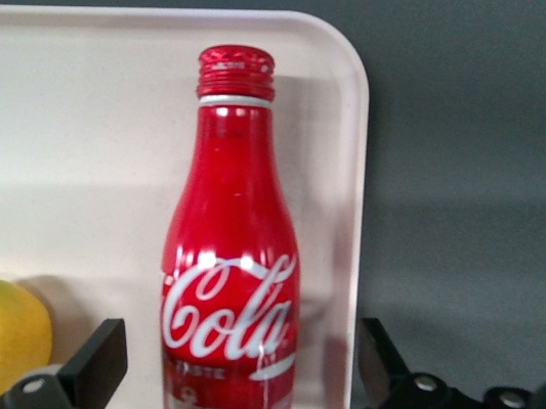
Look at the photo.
Q1. How big is the depth gap between pixel (460,376) and pixel (187,199), in cm? No need to be exact. Just the number.
A1. 4

